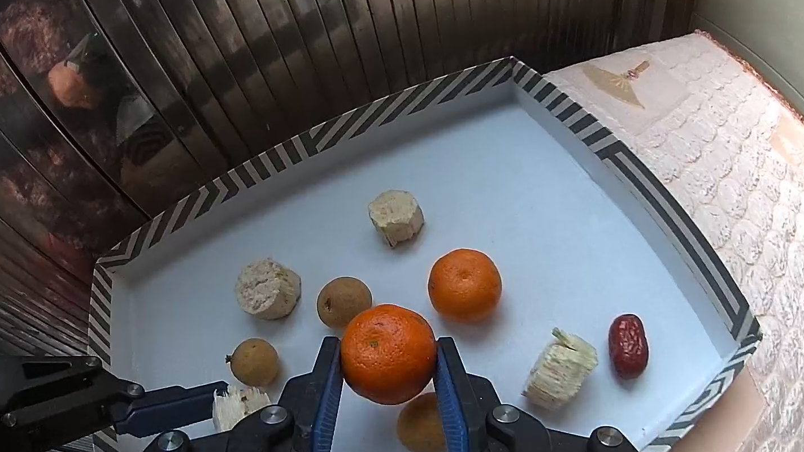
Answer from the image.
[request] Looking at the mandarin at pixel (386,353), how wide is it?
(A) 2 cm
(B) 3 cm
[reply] (B) 3 cm
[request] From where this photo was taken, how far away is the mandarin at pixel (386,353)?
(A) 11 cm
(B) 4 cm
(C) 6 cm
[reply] (A) 11 cm
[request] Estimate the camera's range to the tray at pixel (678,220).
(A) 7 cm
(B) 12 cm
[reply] (B) 12 cm
